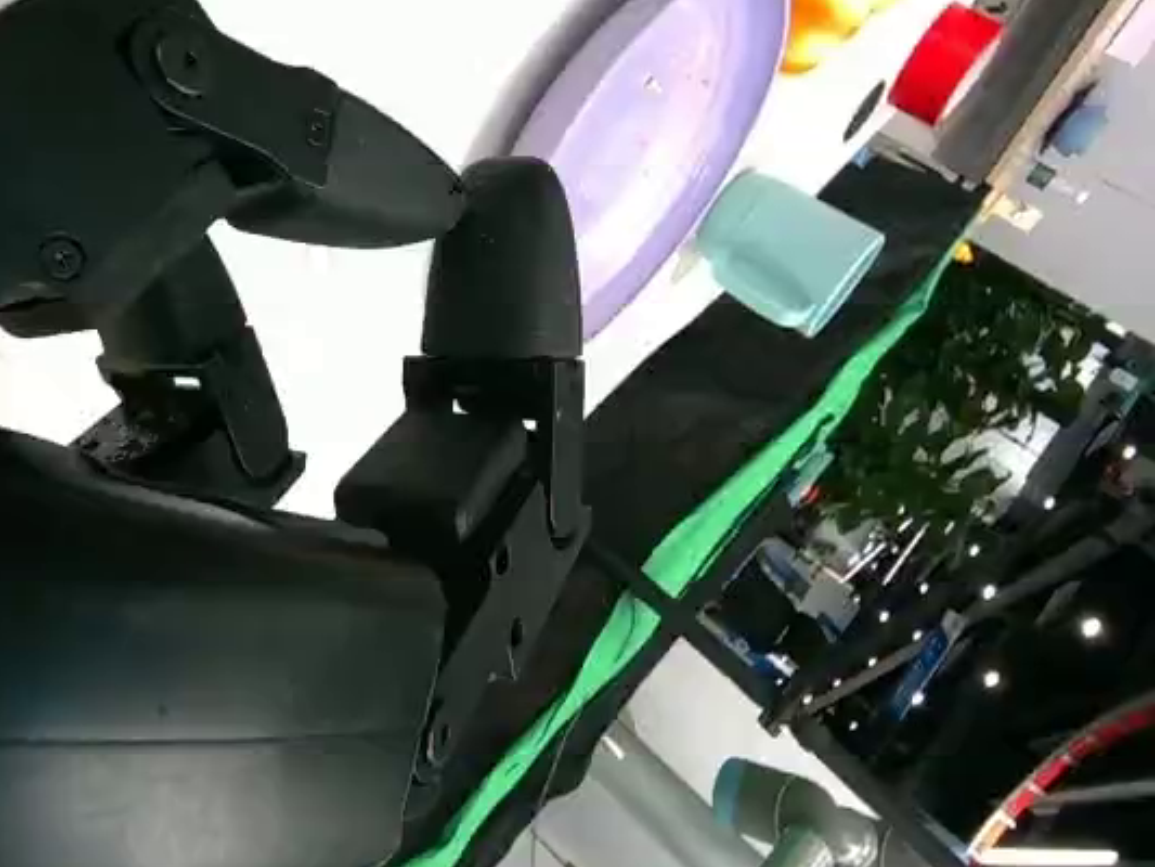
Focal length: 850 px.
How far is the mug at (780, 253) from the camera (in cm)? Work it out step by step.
True span ≈ 8.0 cm
Edge pixels: (747, 309), (814, 197)
Span in pixels = √((814 - 747)² + (309 - 197)²) = 131 px
Distance from the camera = focal length × true span / span in pixels = 850 × 8.0 / 131 = 51.9 cm
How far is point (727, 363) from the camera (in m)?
1.052
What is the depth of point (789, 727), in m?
0.815
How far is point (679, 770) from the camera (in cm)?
169.0
